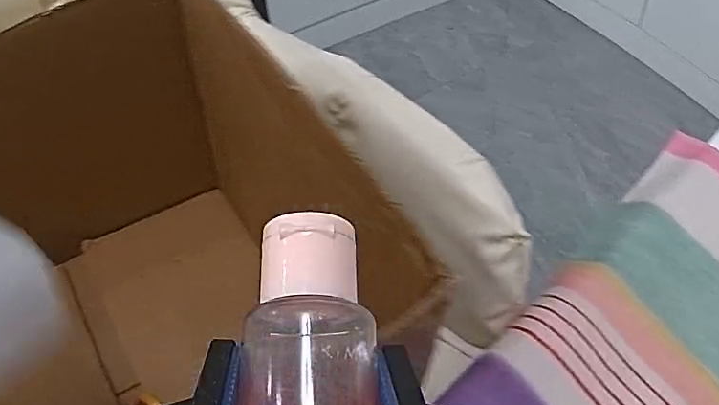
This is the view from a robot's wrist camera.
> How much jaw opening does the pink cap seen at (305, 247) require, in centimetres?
roughly 2 cm
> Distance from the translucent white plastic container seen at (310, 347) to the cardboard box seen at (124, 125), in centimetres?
The distance is about 34 cm.
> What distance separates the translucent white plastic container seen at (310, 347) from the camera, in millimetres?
Its depth is about 109 mm.
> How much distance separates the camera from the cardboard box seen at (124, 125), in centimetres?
Roughly 41 cm.
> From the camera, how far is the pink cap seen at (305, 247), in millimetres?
The camera is 119 mm from the pink cap seen at (305, 247).
